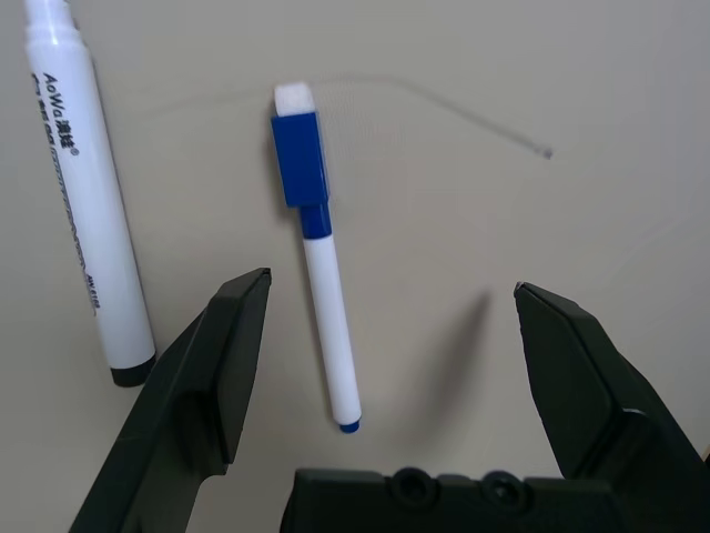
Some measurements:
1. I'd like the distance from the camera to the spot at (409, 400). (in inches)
6.3 inches
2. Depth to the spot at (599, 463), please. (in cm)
8.3 centimeters
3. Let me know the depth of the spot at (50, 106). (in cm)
11.0 centimeters
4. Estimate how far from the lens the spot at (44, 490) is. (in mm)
167 millimeters
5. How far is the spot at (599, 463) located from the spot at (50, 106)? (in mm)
151 millimeters
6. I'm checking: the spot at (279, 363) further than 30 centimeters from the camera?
nope
